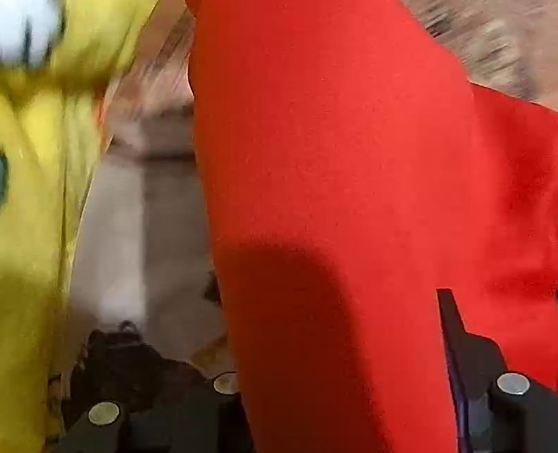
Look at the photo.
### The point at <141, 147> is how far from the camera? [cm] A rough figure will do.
That's 22 cm.

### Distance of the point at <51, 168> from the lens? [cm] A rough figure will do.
I'd estimate 16 cm.

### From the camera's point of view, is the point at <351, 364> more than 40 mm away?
Yep.

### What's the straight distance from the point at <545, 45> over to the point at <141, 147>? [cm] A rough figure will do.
Estimated: 37 cm.

